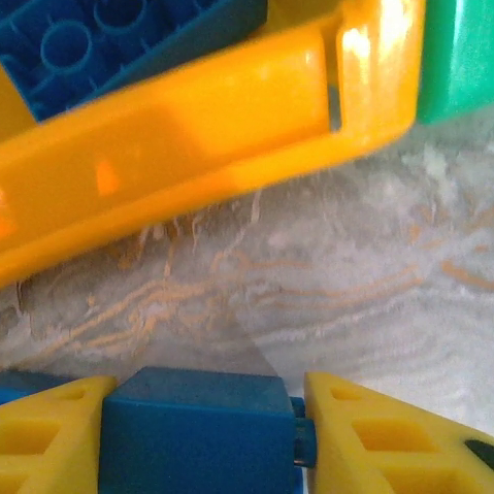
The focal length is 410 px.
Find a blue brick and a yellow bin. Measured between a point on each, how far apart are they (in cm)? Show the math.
Blue brick: pixel (195, 437), depth ≈ 7.6 cm
Yellow bin: pixel (174, 133), depth ≈ 7.5 cm
Gap across the image ≈ 5.7 cm
Depth gap = 7.6 - 7.5 = 0.1 cm
Total distance = √(gap across the image² + depth gap²) = √(5.7² + 0.1²) = 5.7 cm
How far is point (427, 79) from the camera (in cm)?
7.2
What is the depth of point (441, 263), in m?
0.104
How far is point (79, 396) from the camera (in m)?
0.079
